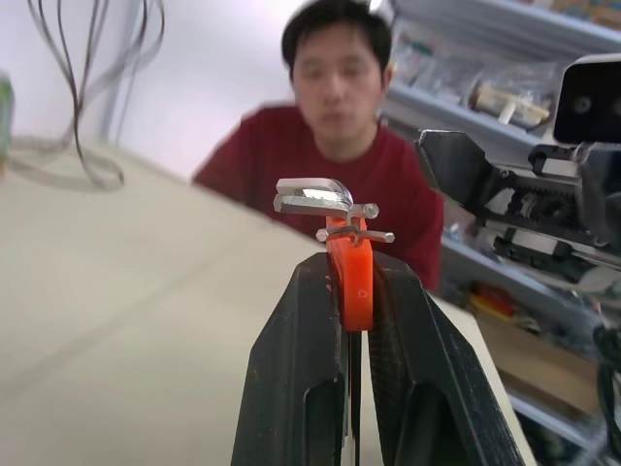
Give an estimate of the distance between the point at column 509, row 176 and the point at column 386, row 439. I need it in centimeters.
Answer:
16.2 cm
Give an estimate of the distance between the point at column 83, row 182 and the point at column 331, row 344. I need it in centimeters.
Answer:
58.1 cm
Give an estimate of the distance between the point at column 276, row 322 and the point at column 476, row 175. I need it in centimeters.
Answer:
15.4 cm
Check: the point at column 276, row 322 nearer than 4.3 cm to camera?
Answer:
no
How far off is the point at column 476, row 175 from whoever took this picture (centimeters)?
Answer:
18.9 cm
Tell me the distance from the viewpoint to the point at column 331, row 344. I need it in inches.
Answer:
2.5 in
